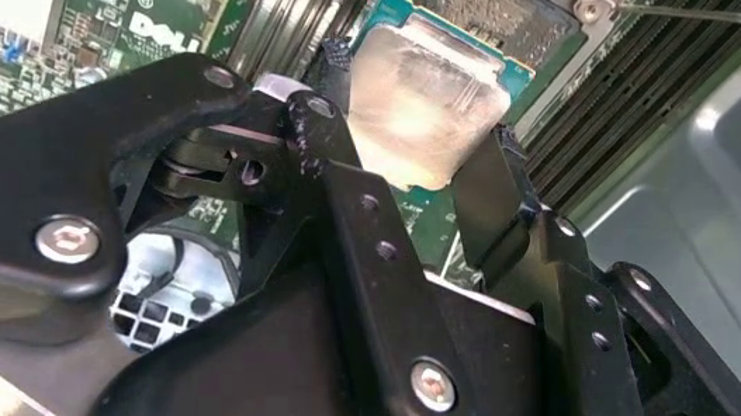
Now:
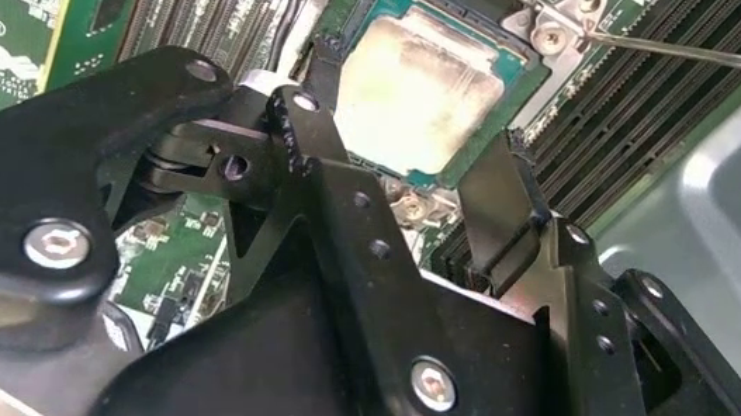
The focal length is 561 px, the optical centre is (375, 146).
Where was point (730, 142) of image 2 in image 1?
[733, 95]
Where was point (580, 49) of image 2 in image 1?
[611, 18]
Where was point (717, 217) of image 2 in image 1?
[725, 159]
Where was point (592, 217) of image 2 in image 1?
[617, 161]
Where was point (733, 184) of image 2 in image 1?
[737, 132]
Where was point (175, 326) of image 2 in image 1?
hidden
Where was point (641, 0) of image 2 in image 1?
out of view
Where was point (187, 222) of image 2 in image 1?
hidden
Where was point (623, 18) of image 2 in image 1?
out of view
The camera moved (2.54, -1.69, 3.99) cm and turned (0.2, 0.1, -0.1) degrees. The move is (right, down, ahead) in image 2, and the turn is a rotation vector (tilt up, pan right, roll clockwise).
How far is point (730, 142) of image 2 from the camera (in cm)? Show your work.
Match in image 1: (733, 95)
Lens distortion: small
Without the rotation = (733, 95) rotated by (-0.2, -0.1, 0.1) degrees = (732, 98)
Parallax in y = 98 − 142 = -44 px
Pixels from centre = 98 − 146 = -48 px
Depth = (focal length × move down − pixels from centre × move ahead) / parallax = (561 × (-1.69) − (-48) × 3.99) / (-44) = (-948.09 − (-191.52)) / (-44) = -756.57 / (-44) = 17.2 cm
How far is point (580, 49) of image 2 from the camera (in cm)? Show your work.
Match in image 1: (611, 18)
Lens distortion: small
Without the rotation = (611, 18) rotated by (-0.2, -0.1, 0.1) degrees = (610, 21)
Parallax in x = 610 − 580 = 30 px
Pixels from centre = 610 − 375 = 235 px
Depth = (focal length × move right − pixels from centre × move ahead) / parallax = (561 × 2.54 − 235 × 3.99) / 30 = (1424.94 − 937.65) / 30 = 487.29 / 30 = 16.2 cm
